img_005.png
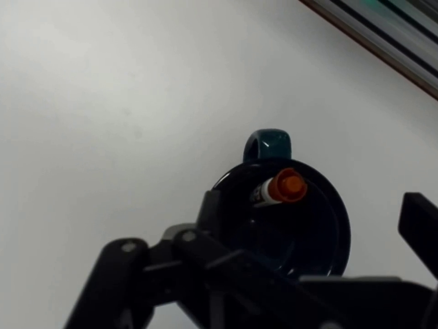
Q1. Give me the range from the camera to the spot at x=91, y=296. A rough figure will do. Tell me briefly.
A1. Roughly 9 cm from the viewpoint.

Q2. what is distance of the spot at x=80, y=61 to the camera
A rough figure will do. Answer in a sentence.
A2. Its depth is about 32 cm.

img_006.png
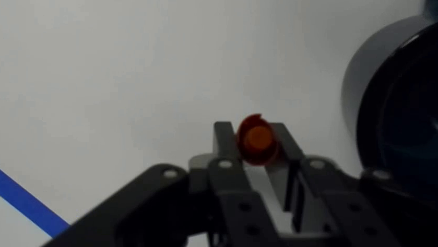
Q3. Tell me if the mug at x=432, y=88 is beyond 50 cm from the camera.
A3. No

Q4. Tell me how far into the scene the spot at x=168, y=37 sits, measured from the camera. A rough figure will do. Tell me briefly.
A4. Somewhere near 27 cm.

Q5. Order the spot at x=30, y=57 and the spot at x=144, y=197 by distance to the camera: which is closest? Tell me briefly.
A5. Closer: the spot at x=144, y=197

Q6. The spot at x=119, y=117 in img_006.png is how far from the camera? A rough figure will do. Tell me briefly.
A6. Around 30 cm.

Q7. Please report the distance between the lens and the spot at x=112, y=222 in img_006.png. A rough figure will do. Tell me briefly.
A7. About 10 cm from the camera.

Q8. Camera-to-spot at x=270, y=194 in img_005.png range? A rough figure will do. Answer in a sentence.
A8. That's 21 cm.

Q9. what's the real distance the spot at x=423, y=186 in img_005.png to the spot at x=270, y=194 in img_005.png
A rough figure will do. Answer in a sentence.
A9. That's roughly 22 cm.

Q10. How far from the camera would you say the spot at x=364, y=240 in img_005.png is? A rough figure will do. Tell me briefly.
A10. Close to 32 cm.

